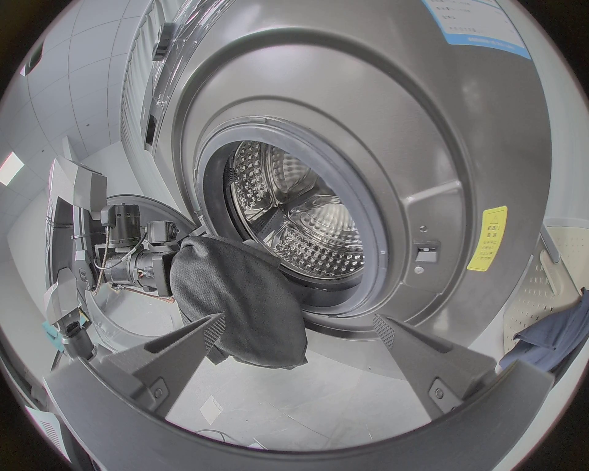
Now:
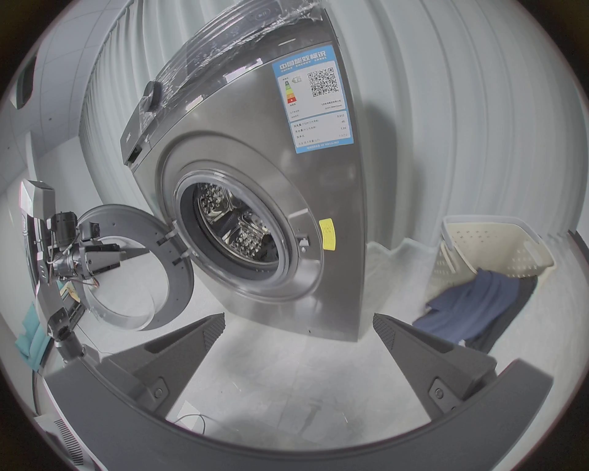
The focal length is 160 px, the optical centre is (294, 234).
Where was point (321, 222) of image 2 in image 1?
[487, 213]
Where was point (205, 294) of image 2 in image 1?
hidden
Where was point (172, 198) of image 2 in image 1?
[195, 184]
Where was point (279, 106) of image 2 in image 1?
out of view
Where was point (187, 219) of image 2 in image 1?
[216, 213]
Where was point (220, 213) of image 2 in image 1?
[261, 210]
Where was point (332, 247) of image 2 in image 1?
[484, 267]
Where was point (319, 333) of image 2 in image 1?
[381, 371]
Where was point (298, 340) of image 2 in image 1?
[350, 374]
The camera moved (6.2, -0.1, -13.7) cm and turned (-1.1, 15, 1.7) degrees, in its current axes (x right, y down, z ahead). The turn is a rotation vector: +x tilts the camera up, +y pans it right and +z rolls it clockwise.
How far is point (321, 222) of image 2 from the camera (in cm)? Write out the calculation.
Same point in image 1: (487, 213)
Lens distortion: too large to triangulate
Depth ~ 22.6 cm
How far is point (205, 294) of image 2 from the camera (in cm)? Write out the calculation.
Same point in image 1: hidden, so can't triangulate
Depth ~ 86.0 cm
